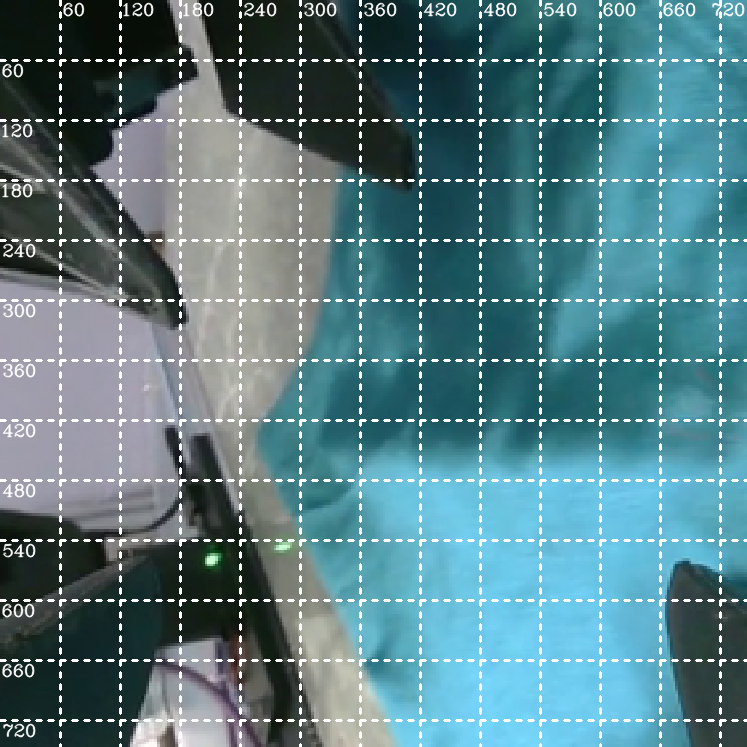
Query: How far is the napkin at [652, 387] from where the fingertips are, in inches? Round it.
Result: 2
